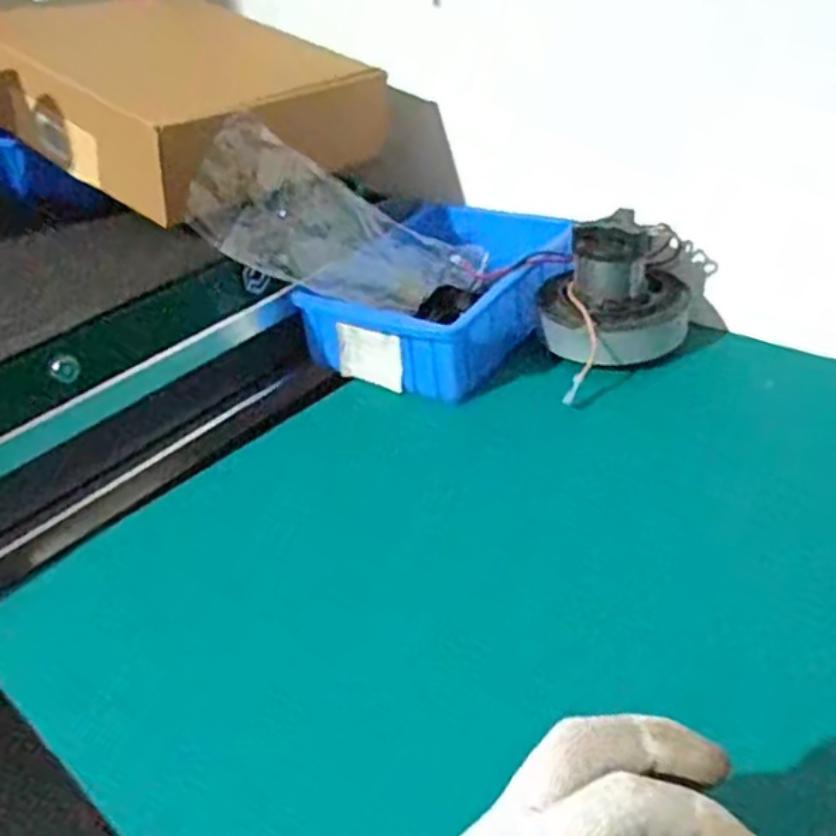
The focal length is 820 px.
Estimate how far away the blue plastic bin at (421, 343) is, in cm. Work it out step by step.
Edges: (337, 372), (568, 220)
Real size ≈ 25.7 cm
Apparent size = √((568 - 337)² + (372 - 220)²) = 277 px
Distance = focal length × real size / apparent size = 820 × 25.7 / 277 = 76.1 cm
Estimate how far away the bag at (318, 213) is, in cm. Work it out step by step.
Edges: (213, 136), (476, 288)
Real size ≈ 26.9 cm
Apparent size = √((476 - 213)² + (288 - 136)²) = 304 px
Distance = focal length × real size / apparent size = 820 × 26.9 / 304 = 72.6 cm
